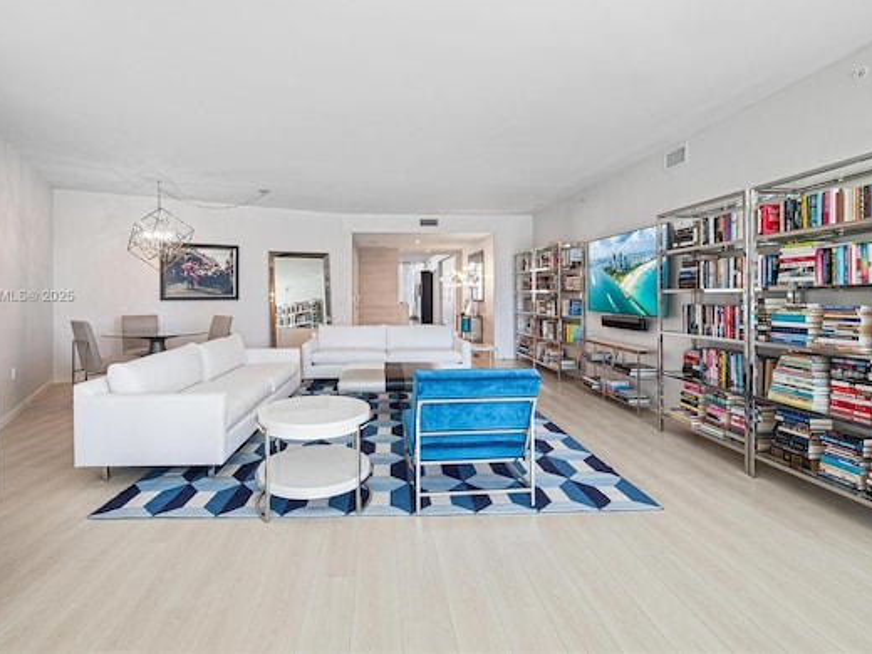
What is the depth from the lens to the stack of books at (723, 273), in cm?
342.0
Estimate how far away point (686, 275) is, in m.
3.833
